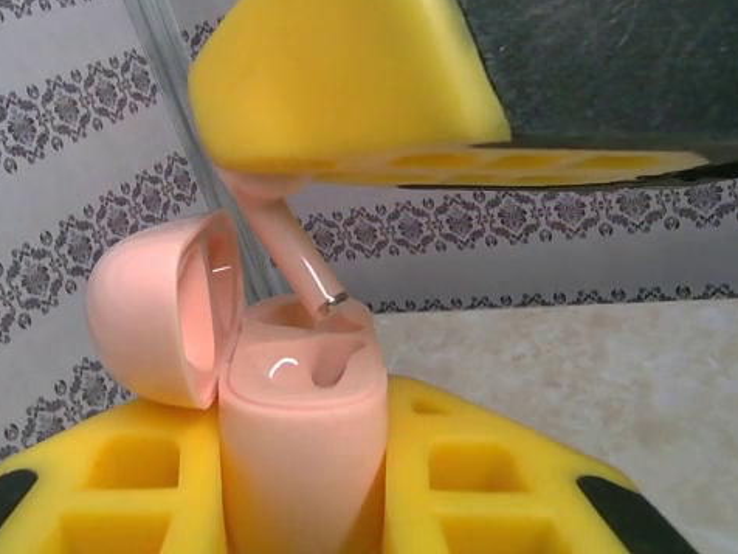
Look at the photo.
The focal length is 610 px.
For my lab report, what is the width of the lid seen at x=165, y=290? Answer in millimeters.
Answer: 21 mm
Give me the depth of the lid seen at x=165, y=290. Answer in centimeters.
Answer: 7.2 cm
